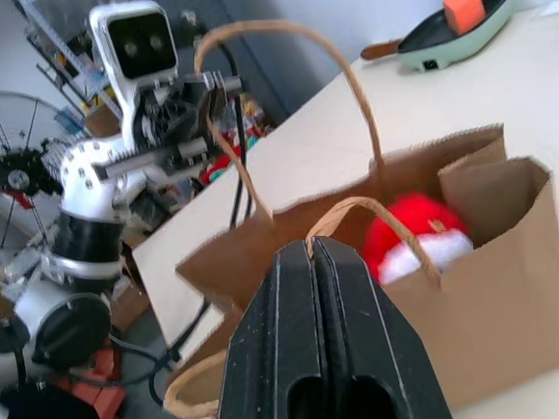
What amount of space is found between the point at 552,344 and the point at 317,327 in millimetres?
214

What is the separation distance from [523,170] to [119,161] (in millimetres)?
213

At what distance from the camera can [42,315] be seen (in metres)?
0.296

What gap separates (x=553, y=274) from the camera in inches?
7.00

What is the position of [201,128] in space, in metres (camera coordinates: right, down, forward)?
(-0.048, -0.050, 0.237)

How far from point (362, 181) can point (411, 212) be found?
1.80 inches

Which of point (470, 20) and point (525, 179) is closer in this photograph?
point (525, 179)

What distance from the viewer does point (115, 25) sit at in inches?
9.27

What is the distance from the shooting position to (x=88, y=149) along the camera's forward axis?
1.010 ft

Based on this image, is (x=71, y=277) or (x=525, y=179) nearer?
(x=525, y=179)

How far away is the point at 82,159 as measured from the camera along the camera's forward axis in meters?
0.304

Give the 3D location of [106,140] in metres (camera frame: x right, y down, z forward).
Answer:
(-0.144, -0.058, 0.317)

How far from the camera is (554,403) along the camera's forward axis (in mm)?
219

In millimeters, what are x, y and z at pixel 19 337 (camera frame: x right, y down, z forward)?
(-204, 101, 295)

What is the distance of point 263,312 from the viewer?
0.067 metres

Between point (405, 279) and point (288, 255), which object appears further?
point (405, 279)

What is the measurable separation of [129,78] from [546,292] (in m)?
0.271

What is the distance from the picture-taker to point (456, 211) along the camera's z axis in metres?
0.215

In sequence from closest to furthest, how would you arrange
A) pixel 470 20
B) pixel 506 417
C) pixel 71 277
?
1. pixel 506 417
2. pixel 71 277
3. pixel 470 20

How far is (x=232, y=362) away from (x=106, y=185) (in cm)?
28.3

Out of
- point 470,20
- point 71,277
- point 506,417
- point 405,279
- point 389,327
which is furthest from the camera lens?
point 470,20

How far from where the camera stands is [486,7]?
0.651 m

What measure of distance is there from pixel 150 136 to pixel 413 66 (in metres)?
0.584
